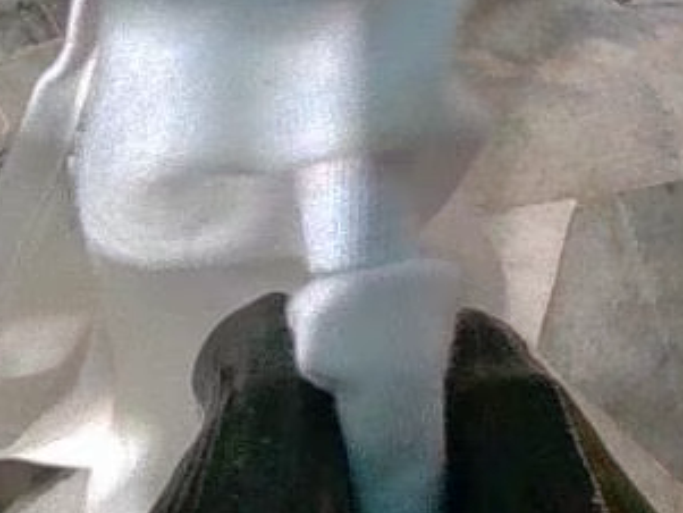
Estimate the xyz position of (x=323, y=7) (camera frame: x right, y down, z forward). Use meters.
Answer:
(-0.002, -0.020, 0.075)

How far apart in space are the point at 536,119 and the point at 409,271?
86.1cm

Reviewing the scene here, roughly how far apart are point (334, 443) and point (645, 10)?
3.213 feet

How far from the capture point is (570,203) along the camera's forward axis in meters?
0.879

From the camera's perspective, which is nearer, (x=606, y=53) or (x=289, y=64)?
(x=289, y=64)

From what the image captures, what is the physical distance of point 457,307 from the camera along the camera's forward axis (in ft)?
0.241

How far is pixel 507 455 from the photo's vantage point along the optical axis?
65 millimetres

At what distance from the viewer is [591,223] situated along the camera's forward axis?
87.5 cm

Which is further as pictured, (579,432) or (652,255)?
(652,255)

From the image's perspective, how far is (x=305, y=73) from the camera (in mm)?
75

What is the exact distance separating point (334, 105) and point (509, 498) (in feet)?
0.108

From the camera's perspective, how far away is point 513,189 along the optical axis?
0.876 meters

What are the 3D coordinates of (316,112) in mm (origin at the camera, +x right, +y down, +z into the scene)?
(-2, -12, 75)

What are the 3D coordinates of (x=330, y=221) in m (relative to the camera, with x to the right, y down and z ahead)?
(-0.001, -0.003, 0.073)

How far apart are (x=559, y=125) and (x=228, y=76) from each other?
0.859 metres

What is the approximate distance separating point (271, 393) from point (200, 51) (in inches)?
1.24

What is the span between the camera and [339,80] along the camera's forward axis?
2.91 inches

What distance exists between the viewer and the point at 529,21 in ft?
3.067

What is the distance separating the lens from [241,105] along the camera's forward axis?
0.079m
